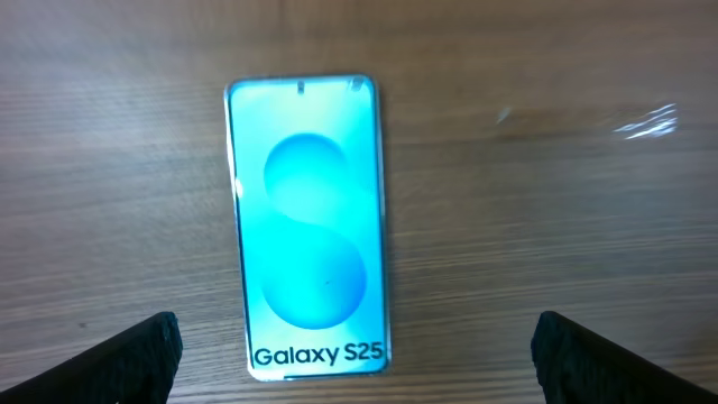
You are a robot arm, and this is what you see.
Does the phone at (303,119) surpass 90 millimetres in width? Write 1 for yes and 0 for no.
0

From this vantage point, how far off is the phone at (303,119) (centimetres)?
17.2 centimetres

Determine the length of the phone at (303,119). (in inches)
5.8 inches

